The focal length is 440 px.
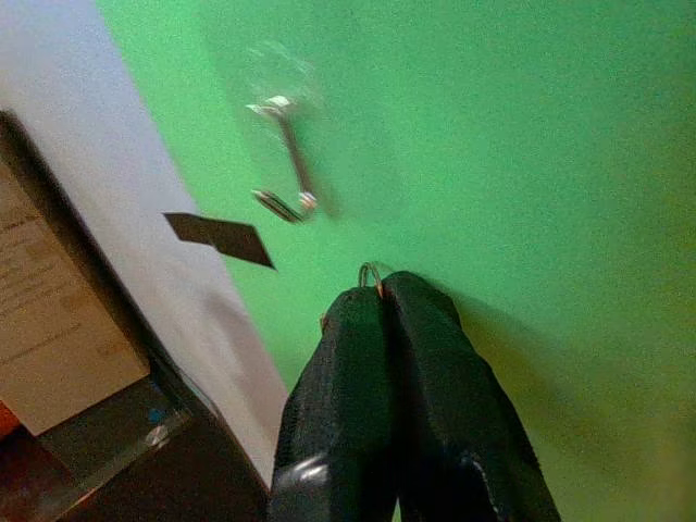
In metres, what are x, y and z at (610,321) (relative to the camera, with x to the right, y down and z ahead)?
(0.043, 0.010, 0.071)

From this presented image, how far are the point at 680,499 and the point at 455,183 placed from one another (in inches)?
2.83

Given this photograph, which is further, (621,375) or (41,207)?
(41,207)

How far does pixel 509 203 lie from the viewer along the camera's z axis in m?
0.073

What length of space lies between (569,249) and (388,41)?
0.148 ft

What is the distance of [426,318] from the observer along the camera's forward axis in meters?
0.081

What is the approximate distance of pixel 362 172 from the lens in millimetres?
94

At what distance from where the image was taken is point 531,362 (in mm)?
88

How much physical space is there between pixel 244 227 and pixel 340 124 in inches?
3.10

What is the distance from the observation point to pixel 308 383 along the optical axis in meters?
0.069

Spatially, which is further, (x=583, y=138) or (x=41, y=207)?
(x=41, y=207)

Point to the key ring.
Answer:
(370, 273)

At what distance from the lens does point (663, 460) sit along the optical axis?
0.259 feet

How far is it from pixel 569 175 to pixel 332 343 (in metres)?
0.045

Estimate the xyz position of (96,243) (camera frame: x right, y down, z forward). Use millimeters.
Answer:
(-344, -21, 606)

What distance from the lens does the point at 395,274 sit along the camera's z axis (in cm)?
10.1

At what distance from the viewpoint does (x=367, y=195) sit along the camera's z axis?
0.097m

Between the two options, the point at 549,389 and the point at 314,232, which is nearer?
the point at 549,389
